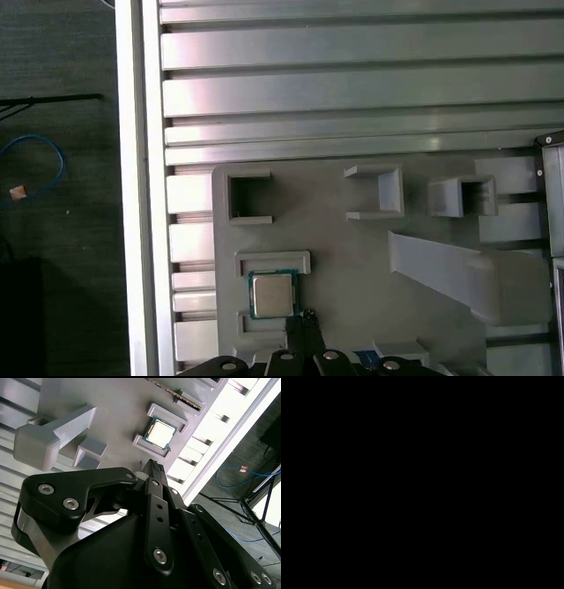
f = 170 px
Checking the cpu near (161, 433) against the surface at (158, 581), the one with less depth is the surface at (158, 581).
Between the surface at (83, 471) and the surface at (18, 434), the more distant from the lens is the surface at (18, 434).
Straight-line distance, the surface at (219, 421) to the surface at (232, 446): 4.9 centimeters.
Seen from the camera, the surface at (219, 421) lies at a depth of 25.2 centimeters.
The camera is separated from the surface at (77, 396) by 23.7 centimeters.
